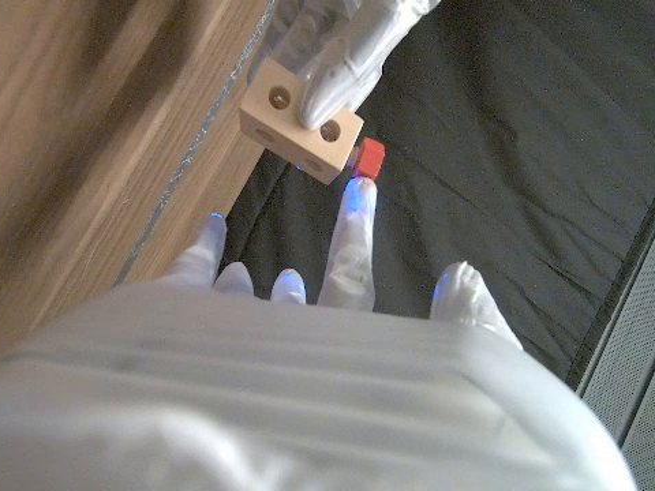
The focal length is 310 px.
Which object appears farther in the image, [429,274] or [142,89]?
[429,274]

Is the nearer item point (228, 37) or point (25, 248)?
point (25, 248)

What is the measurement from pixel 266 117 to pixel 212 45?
19.2cm

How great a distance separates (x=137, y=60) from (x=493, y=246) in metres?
0.675

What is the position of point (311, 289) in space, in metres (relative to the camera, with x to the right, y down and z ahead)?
(-0.033, 0.082, 0.602)

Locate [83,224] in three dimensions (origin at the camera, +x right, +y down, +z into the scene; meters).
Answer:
(-0.189, -0.015, 0.228)

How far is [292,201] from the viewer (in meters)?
0.604

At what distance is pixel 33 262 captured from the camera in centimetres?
19.9

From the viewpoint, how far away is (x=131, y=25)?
186 millimetres

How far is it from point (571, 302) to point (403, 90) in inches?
21.86

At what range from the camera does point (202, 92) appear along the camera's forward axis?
297mm

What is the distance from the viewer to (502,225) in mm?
670

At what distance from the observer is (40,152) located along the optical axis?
6.57 inches

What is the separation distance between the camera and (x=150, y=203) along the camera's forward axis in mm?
303

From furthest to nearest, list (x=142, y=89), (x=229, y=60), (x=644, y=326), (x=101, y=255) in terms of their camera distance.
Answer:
1. (x=644, y=326)
2. (x=229, y=60)
3. (x=101, y=255)
4. (x=142, y=89)

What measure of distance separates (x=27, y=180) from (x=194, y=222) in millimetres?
278

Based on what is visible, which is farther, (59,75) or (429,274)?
(429,274)

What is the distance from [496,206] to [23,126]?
728mm

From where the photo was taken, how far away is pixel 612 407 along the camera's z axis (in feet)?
3.713

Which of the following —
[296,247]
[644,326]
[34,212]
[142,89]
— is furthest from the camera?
[644,326]

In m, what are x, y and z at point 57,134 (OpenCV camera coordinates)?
(-0.158, -0.060, 0.173)

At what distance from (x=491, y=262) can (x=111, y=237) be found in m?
0.673

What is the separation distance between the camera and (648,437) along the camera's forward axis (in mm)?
1148
